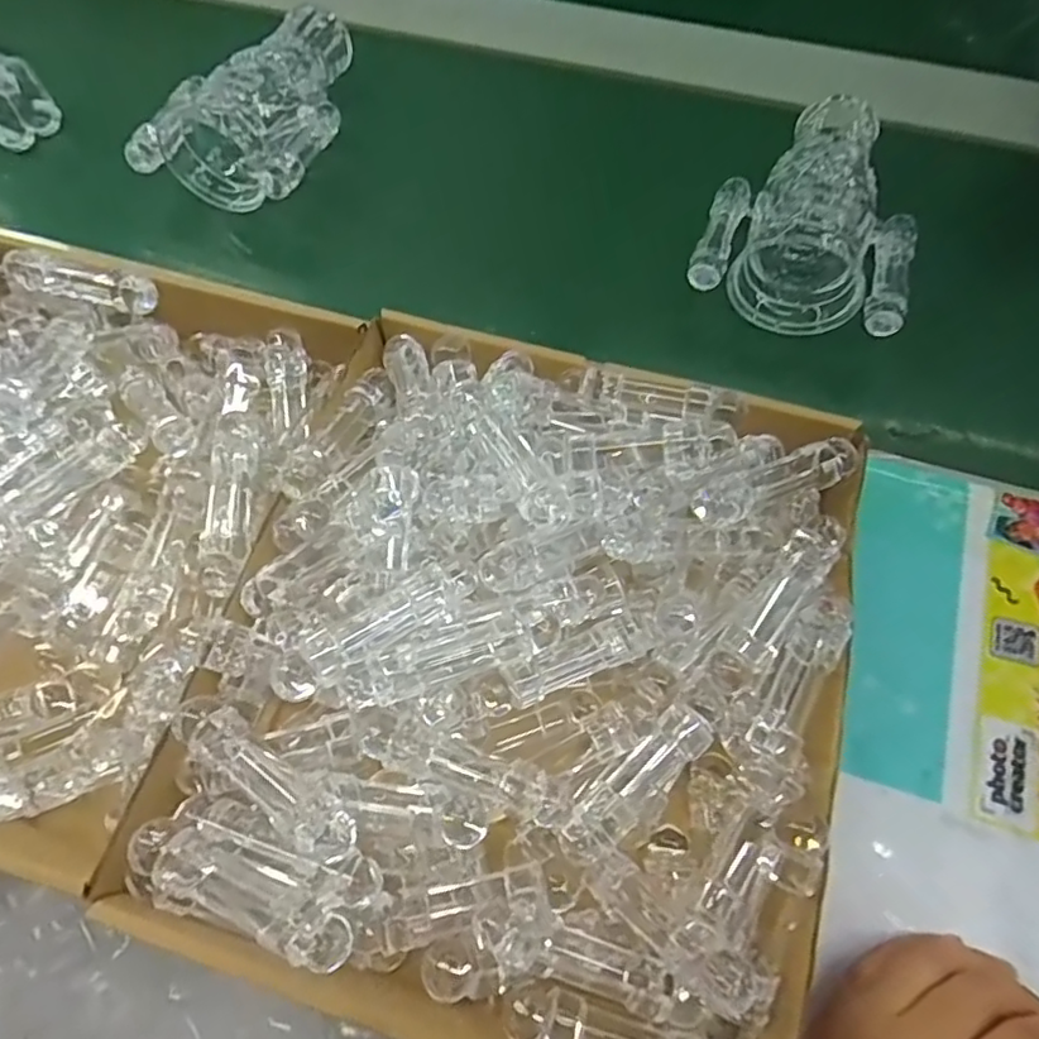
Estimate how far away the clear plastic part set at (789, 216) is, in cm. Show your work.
Opposite edges: (815, 103), (813, 336)
True size ≈ 15.3 cm
Size in pixels = √((815 − 813)² + (336 − 103)²) = 233 px
Focal length ≈ 700 px
Distance = focal length × true size / size in pixels = 700 × 15.3 / 233 = 46.0 cm
